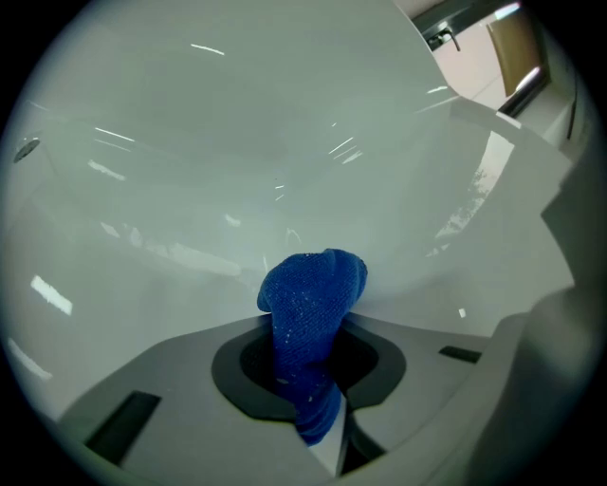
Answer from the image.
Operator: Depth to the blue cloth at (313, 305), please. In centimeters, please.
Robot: It's roughly 8.0 cm from the lens.
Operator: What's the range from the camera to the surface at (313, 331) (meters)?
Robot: Its depth is about 0.074 m.
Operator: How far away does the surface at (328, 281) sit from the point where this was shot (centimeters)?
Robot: Estimated at 8.6 cm.
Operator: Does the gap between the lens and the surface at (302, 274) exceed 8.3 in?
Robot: no
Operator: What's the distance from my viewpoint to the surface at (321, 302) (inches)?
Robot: I'd estimate 3.2 in.
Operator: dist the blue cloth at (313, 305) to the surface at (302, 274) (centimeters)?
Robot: roughly 2.0 cm
